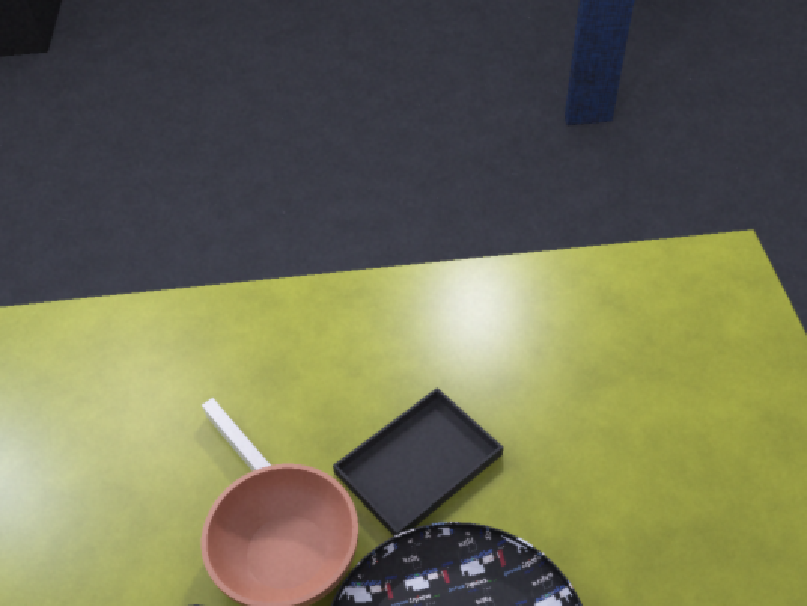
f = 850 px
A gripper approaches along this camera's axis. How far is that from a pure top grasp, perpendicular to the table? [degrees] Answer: 41 degrees
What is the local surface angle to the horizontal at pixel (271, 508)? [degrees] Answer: 32 degrees
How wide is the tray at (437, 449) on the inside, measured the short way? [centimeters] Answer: 8.8 cm
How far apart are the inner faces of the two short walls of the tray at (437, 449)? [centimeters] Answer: 12.7 cm
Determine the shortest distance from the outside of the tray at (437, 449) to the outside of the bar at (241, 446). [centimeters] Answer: 5.5 cm
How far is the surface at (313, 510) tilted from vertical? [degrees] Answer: 58 degrees
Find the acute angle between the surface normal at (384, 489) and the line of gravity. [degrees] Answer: 0 degrees
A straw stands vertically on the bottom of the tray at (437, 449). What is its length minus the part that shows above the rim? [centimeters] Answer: 1.3 cm
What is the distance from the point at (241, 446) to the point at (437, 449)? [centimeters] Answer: 18.6 cm
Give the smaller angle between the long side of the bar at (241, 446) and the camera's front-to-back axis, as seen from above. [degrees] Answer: 37 degrees
